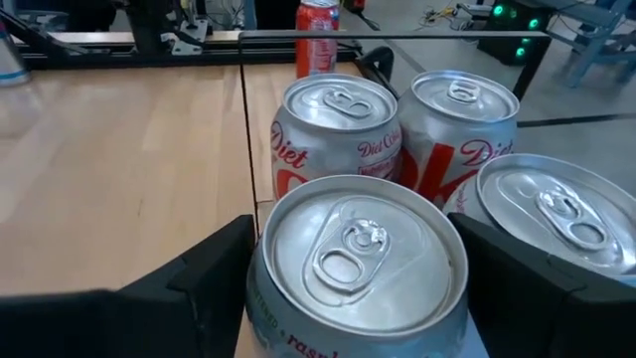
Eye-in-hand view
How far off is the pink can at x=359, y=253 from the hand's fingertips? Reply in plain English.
I'd put it at 2.4cm.

